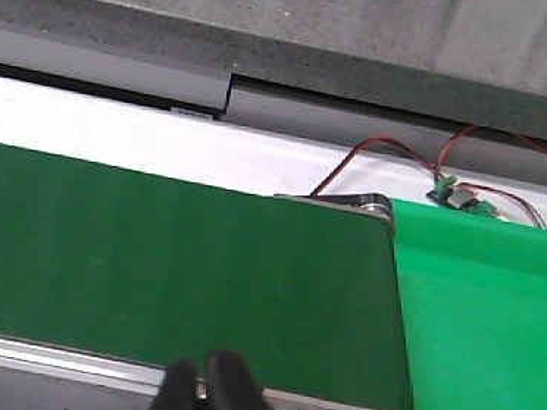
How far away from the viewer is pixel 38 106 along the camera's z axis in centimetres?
59.8

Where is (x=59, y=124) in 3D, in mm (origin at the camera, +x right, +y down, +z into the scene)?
(-177, -67, 586)

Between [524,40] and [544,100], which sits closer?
[544,100]

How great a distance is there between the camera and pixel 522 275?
1.845 feet

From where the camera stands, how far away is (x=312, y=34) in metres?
0.598

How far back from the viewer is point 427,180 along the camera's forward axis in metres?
0.635

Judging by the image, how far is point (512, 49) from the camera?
0.659 metres

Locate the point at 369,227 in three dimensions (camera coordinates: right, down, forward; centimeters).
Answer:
(5.9, 1.4, 45.7)

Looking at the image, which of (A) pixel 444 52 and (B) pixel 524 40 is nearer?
(A) pixel 444 52

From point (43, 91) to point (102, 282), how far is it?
0.992ft

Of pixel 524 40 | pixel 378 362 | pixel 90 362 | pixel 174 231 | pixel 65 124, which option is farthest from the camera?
pixel 524 40

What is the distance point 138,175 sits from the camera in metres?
0.446

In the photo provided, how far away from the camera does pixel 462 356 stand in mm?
486

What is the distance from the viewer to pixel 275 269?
41.1cm

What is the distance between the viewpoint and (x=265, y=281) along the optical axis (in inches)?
15.82

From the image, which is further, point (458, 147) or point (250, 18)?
point (458, 147)

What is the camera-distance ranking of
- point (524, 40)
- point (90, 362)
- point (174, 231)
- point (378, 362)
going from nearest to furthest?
point (90, 362) < point (378, 362) < point (174, 231) < point (524, 40)

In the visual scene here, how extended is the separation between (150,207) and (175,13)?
0.698 feet

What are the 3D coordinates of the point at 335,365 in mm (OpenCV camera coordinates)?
(31, 80, 367)

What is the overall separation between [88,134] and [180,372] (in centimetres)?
50.6

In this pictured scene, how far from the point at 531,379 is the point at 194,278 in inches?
9.30

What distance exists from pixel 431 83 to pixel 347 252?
8.65 inches

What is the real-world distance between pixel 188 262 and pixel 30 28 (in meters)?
0.296
